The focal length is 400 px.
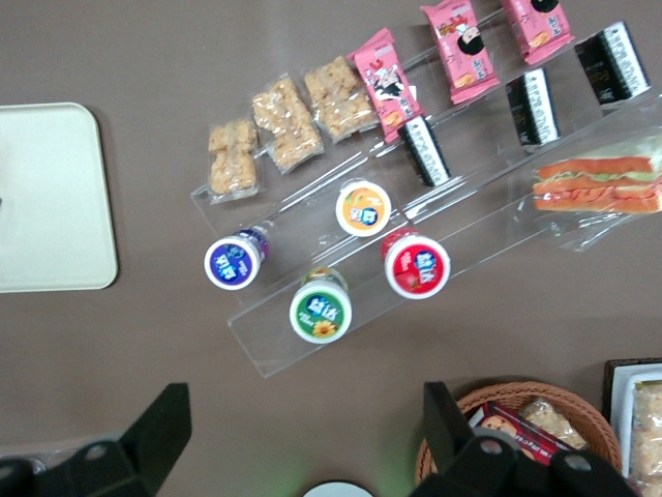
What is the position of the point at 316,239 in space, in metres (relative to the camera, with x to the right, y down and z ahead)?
(-0.028, -0.014, 0.575)

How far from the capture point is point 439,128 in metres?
0.540

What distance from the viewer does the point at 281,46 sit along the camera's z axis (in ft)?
1.743

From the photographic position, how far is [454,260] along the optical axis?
574mm

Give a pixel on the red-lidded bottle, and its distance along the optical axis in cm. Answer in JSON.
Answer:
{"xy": [417, 266], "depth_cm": 34.4}

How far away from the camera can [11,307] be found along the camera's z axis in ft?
1.994

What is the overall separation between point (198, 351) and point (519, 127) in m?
0.536

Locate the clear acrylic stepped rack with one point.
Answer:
(434,223)

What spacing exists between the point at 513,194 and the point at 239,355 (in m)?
0.467

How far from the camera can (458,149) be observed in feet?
1.786

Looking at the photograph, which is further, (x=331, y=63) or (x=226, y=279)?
(x=331, y=63)

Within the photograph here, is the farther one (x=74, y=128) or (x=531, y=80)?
(x=74, y=128)

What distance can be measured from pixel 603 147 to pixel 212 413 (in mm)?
625

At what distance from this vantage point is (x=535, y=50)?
1.538 ft

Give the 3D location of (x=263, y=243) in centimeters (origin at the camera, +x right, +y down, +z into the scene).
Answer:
(-8.6, -0.6, 47.3)

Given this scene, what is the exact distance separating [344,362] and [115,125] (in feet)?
1.568

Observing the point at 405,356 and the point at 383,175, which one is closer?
the point at 383,175

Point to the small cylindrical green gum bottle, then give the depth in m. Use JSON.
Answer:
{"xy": [322, 310], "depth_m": 0.353}

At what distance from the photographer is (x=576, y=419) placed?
57.4 cm

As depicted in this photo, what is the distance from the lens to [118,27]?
1.752 ft
